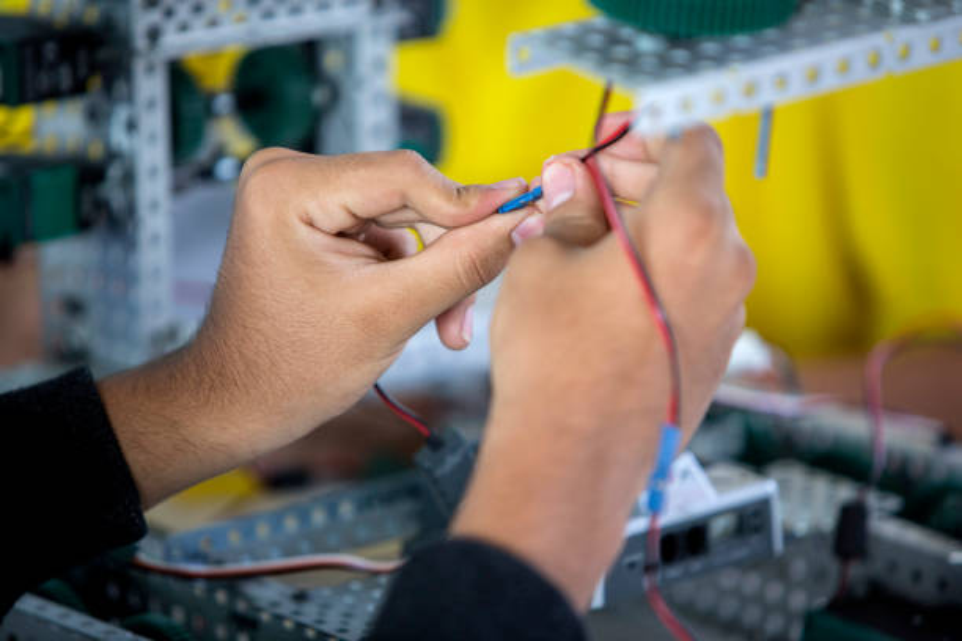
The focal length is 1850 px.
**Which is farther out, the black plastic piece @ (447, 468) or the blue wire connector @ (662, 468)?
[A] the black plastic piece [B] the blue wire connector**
[A] the black plastic piece

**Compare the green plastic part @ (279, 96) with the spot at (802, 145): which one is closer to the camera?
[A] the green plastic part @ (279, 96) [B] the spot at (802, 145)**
[A] the green plastic part @ (279, 96)

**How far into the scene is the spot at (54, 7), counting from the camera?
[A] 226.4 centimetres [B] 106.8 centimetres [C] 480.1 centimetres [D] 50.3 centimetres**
[B] 106.8 centimetres

